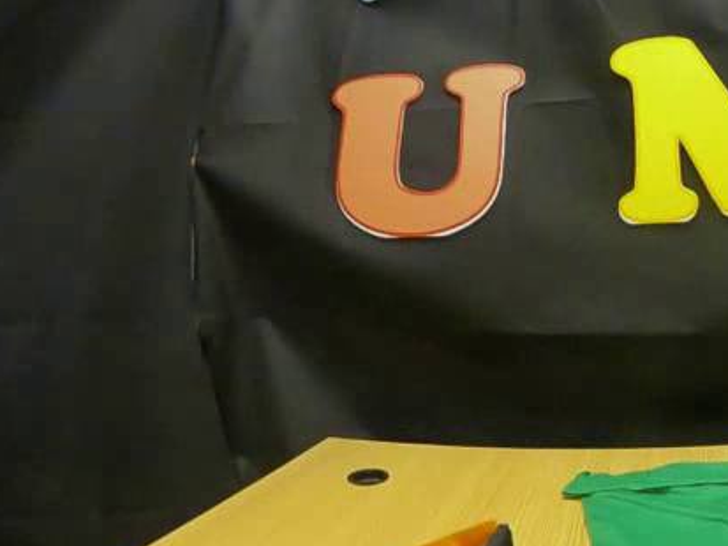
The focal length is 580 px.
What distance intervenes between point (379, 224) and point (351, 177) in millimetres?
98

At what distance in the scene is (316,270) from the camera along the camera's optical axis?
900mm

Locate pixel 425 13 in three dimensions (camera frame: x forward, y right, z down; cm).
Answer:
(81.4, 5.3, -45.4)

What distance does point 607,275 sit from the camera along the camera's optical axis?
2.226 ft

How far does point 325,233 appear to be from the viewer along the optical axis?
0.87 metres

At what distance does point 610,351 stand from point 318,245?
18.52 inches

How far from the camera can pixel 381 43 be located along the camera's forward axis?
0.85m

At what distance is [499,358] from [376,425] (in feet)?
0.85

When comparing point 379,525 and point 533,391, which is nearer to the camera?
point 379,525

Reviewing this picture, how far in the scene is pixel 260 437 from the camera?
3.235ft

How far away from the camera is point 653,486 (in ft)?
1.68

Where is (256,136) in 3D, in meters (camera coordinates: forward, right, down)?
(0.929, -0.200, -0.245)

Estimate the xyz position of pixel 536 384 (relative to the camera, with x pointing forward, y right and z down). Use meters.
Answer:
(0.751, 0.235, 0.179)

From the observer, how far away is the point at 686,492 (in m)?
0.48

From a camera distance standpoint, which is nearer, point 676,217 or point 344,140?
point 676,217

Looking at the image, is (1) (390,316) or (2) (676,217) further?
(1) (390,316)

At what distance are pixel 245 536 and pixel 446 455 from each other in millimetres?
312

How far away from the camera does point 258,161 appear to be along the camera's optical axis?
924mm

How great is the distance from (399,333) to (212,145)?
19.35 inches

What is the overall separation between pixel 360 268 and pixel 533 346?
0.937 feet

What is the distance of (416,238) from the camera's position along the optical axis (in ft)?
2.67
